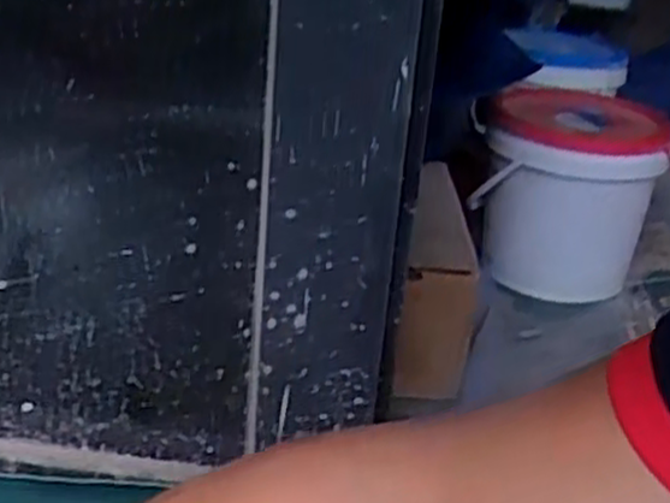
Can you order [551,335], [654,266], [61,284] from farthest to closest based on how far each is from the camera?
[654,266] → [551,335] → [61,284]

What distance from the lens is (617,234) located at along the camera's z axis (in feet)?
3.59

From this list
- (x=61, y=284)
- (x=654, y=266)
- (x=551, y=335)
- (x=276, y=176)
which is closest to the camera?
(x=276, y=176)

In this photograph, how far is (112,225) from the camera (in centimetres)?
59.9

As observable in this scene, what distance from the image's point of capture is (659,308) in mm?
1109

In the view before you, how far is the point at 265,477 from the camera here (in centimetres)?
37.7

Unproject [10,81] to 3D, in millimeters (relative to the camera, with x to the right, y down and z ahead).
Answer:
(-192, -101, 555)

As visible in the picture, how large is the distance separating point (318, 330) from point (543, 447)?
0.906 feet

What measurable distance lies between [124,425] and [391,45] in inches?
13.17

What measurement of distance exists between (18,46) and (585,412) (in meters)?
0.38

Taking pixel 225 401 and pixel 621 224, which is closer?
pixel 225 401

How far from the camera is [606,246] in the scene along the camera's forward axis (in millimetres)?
1100

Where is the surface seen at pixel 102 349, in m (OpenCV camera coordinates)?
(-0.160, 0.067, 0.644)

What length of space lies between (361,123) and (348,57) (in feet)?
0.13

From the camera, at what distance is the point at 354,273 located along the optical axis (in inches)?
23.04

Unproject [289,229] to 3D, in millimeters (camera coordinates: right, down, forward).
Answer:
(-28, -14, 579)

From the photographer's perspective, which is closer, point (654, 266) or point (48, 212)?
point (48, 212)

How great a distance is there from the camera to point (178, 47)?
55.6 cm

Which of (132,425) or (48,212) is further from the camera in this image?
(132,425)

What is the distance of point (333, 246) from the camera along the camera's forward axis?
0.58 m

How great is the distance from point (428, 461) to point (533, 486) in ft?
0.13

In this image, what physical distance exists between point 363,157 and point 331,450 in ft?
0.74

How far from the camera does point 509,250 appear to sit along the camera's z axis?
1.09m
